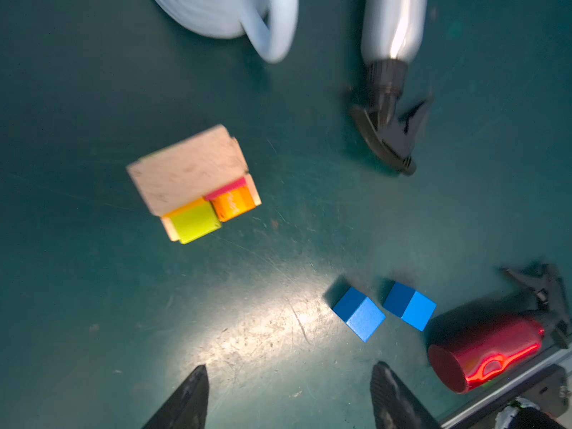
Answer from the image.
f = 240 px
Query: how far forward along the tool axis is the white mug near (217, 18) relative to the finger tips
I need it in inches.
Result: Roughly 6 inches
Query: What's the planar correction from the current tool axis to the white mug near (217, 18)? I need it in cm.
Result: Left by 5 centimetres, then up by 14 centimetres
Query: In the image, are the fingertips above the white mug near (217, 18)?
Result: No
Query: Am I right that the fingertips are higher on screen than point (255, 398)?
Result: Yes
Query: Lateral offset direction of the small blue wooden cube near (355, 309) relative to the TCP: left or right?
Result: Right
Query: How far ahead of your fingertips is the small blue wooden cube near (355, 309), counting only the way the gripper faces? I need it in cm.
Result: Roughly 10 centimetres
